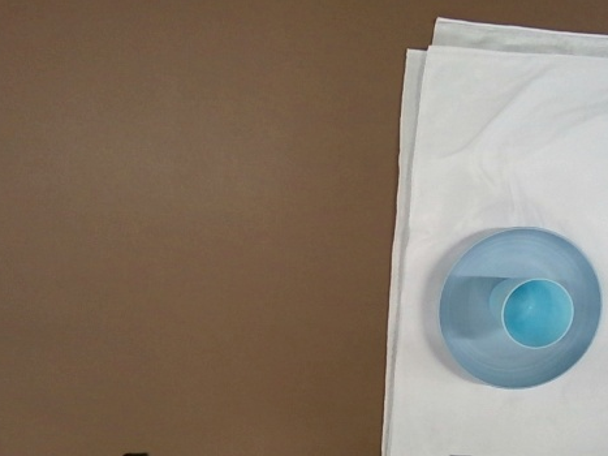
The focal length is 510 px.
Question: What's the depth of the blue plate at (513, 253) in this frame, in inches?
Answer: I'd estimate 24.0 in.

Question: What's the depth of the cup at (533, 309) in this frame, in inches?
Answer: I'd estimate 23.0 in.

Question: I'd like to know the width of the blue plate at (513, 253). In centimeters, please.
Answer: roughly 19.5 cm

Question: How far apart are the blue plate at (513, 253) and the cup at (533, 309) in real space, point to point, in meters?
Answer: roughly 0.073 m

